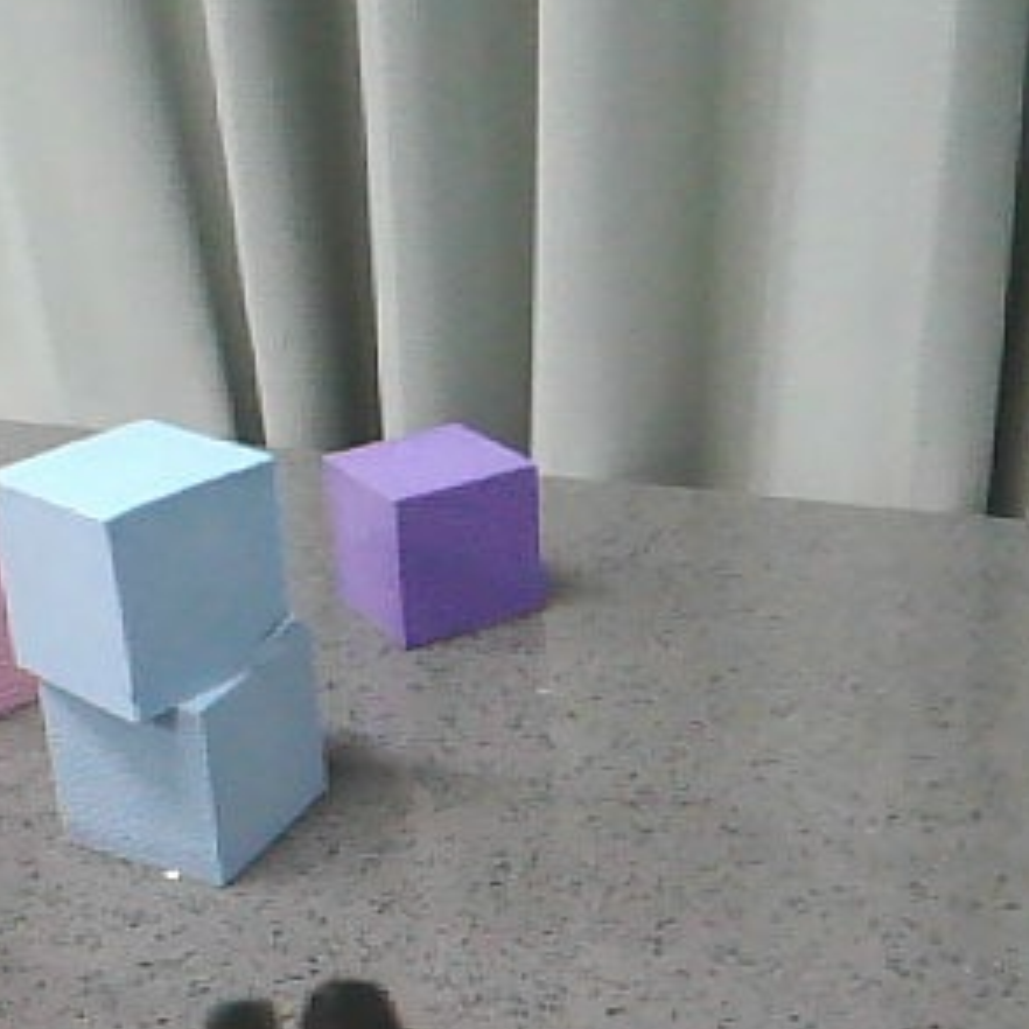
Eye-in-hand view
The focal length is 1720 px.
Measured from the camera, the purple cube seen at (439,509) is 61.6 cm away.
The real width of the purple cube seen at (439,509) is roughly 7.9 cm.
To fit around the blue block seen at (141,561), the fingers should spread 8.0 cm.
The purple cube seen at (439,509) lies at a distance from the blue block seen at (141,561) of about 18.4 cm.
